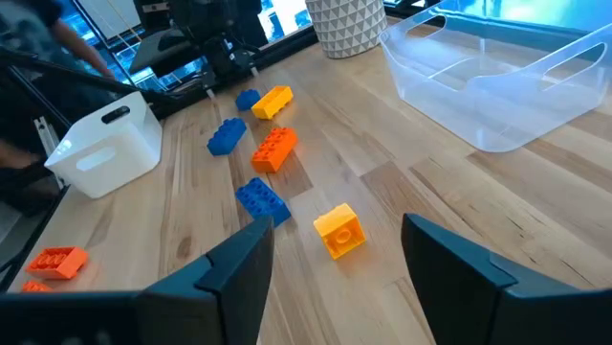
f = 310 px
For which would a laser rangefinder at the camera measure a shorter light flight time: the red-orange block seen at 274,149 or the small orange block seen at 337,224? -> The small orange block.
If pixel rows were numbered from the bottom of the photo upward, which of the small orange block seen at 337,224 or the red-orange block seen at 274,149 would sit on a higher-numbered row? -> The red-orange block.
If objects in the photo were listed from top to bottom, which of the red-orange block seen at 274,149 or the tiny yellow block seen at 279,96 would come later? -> The red-orange block.
